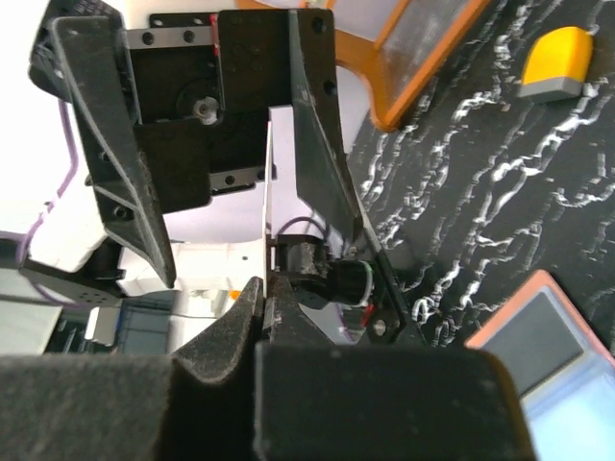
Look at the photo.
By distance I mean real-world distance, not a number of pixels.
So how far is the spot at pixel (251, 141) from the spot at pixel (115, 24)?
About 9.0 cm apart.

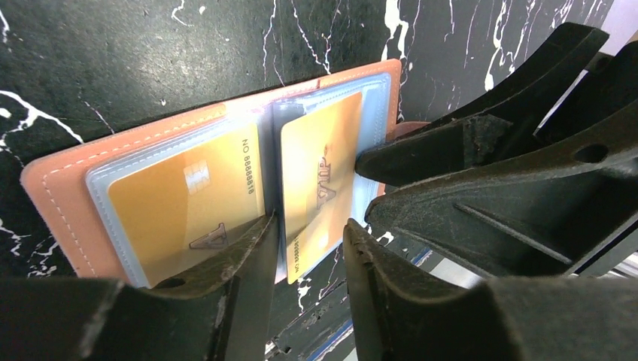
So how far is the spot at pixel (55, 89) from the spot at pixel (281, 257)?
About 11.1 cm apart.

